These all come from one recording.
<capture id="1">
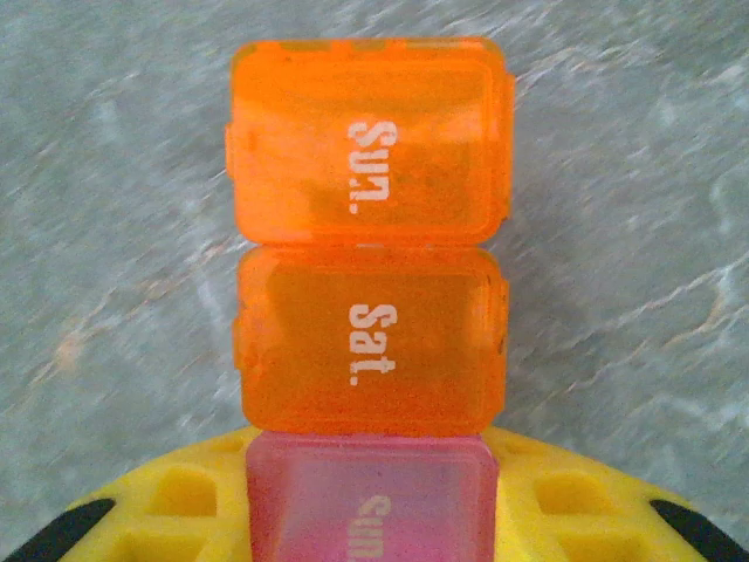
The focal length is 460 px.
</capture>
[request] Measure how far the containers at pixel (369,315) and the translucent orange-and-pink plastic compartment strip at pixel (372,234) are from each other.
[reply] 0.012 metres
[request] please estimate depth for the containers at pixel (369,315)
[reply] 0.066 metres
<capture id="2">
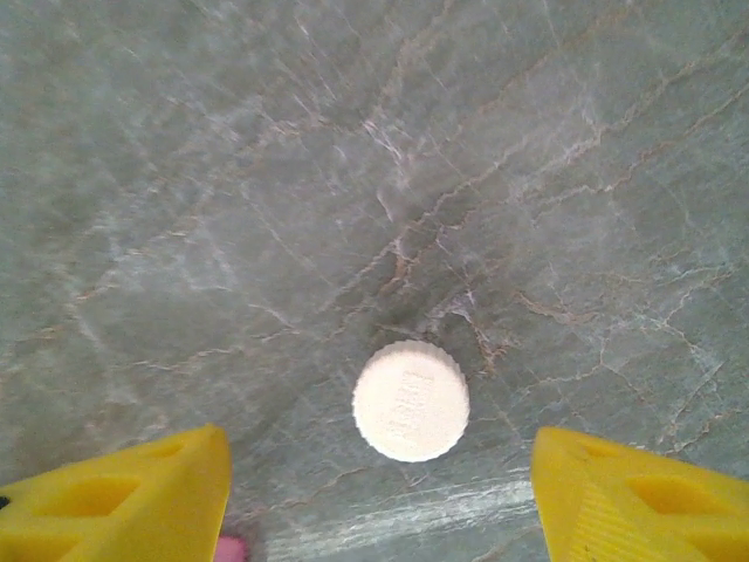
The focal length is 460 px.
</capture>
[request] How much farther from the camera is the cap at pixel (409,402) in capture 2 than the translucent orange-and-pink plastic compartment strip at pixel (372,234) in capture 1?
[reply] 0.095 metres
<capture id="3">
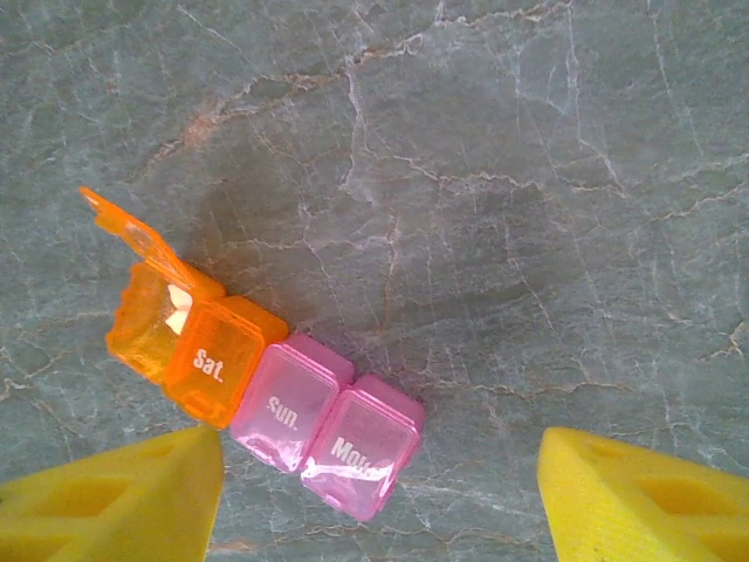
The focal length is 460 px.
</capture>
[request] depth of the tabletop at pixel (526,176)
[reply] 0.145 metres
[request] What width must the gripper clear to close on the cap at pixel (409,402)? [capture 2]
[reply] 0.041 metres
